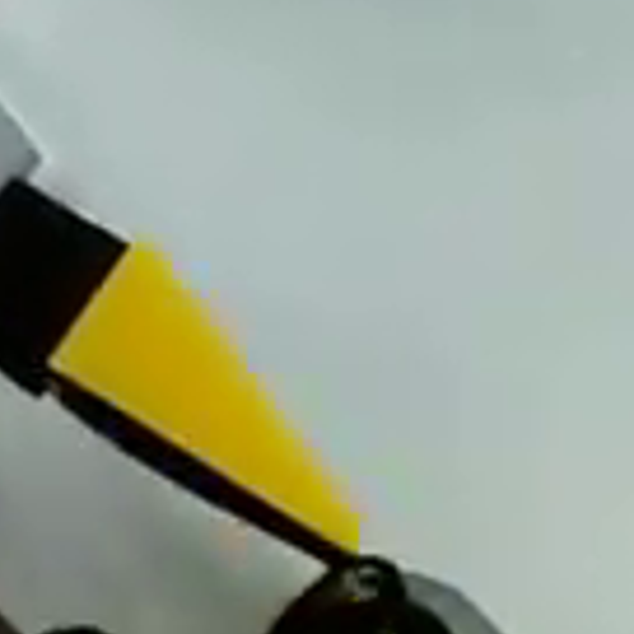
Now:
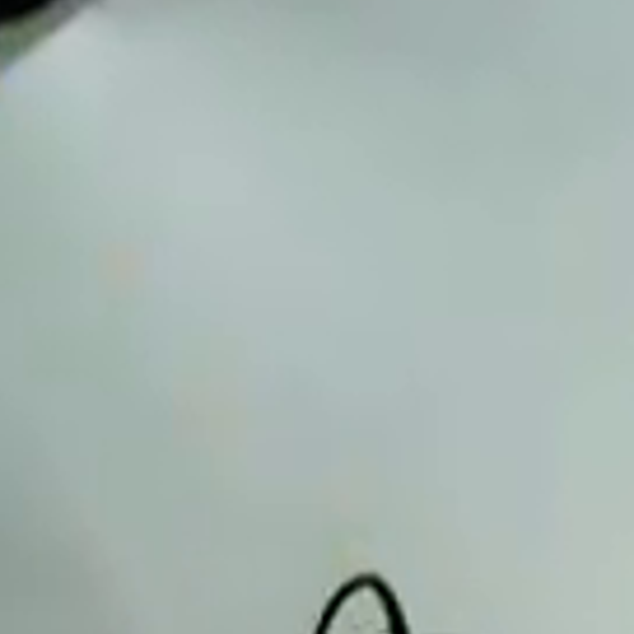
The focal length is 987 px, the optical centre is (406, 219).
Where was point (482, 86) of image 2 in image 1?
[451, 20]
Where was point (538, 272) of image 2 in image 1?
[507, 205]
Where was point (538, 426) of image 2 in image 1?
[507, 363]
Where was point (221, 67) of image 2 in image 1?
[186, 9]
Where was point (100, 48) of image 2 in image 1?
out of view
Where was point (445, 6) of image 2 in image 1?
out of view
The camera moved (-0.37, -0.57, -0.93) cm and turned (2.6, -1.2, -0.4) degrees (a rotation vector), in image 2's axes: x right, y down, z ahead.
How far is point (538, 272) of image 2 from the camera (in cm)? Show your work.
In image 1: (507, 205)
Lens distortion: small
With the camera's turn undone = (507, 205) rotated by (-2.6, 1.2, 0.4) degrees = (528, 251)
Parallax in y = 251 − 272 = -21 px
Pixels from centre = 251 − 219 = 32 px
Depth = (focal length × move down − pixels from centre × move ahead) ÷ parallax = (987 × (-0.57) − 32 × (-0.93)) ÷ (-21) = (-562.59 − (-29.76)) ÷ (-21) = -532.83 ÷ (-21) = 25.4 cm
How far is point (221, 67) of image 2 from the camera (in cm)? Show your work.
In image 1: (186, 9)
Lens distortion: too large to triangulate
Estimated depth ≈ 43.2 cm
